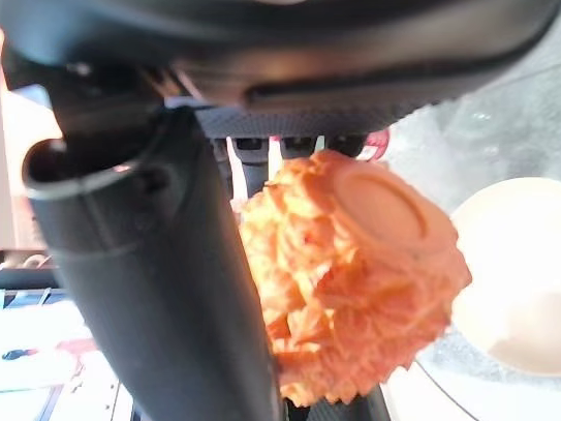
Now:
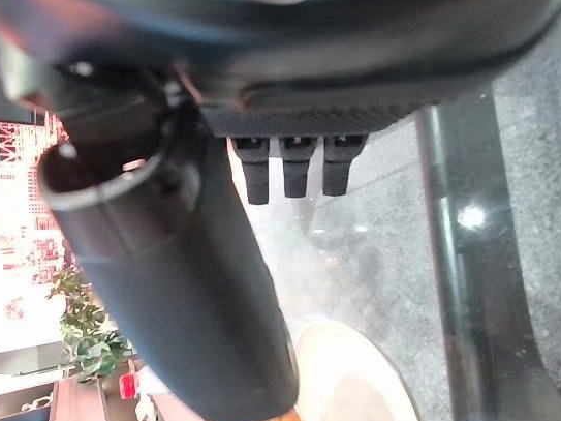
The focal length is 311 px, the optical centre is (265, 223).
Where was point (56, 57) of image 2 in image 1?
on the gripper
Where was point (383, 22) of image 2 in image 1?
on the gripper
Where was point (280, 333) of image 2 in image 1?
on the gripper
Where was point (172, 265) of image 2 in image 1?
on the gripper
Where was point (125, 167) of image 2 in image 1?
moved
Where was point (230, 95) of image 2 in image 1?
on the gripper
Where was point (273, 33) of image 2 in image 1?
on the gripper
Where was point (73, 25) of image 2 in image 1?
on the gripper
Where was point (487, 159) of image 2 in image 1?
out of view
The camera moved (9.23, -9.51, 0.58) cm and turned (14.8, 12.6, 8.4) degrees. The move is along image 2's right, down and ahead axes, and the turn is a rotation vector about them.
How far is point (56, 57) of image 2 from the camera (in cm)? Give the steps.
Match in image 1: it moves with the camera, so can't triangulate
Depth by eye ~ 4.4 cm
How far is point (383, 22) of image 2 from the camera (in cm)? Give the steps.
Match in image 1: it moves with the camera, so can't triangulate
Depth by eye ~ 4.3 cm
